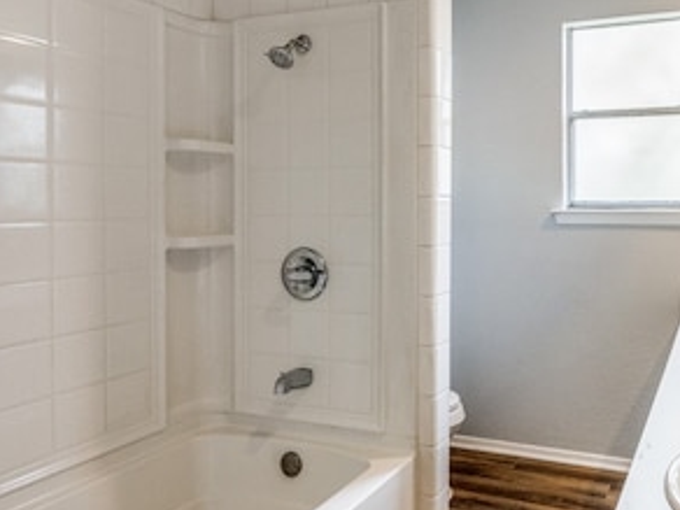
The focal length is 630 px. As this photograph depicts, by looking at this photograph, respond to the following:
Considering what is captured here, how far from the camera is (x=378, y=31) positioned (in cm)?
189

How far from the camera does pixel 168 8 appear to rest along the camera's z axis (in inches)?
83.0

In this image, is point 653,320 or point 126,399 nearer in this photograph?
point 126,399

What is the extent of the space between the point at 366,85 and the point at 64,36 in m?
0.82

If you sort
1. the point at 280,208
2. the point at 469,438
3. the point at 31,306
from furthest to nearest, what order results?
1. the point at 469,438
2. the point at 280,208
3. the point at 31,306

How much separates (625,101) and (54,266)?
2.27 metres

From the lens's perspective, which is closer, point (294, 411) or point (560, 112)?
point (294, 411)

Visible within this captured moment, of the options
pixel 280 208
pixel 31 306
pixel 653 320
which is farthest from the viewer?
pixel 653 320

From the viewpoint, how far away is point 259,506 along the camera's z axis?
7.03 ft

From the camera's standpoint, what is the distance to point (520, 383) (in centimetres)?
289

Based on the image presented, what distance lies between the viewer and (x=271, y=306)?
2.19 metres

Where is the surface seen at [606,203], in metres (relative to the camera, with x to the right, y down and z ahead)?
(1.23, -0.23, 2.68)

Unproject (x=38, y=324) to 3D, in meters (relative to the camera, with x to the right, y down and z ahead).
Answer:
(-0.75, 0.17, 1.83)

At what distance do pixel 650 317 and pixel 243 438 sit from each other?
1698 millimetres

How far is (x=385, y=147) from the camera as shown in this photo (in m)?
1.92

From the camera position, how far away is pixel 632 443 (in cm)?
266

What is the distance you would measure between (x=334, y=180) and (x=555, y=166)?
4.03 feet

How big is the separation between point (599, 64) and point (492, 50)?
0.51 meters

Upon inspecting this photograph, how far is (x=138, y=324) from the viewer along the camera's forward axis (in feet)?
6.85

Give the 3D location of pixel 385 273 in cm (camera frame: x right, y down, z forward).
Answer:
(16, 5, 195)

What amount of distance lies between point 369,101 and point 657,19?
1.49 m

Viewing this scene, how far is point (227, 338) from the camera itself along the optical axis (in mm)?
2295
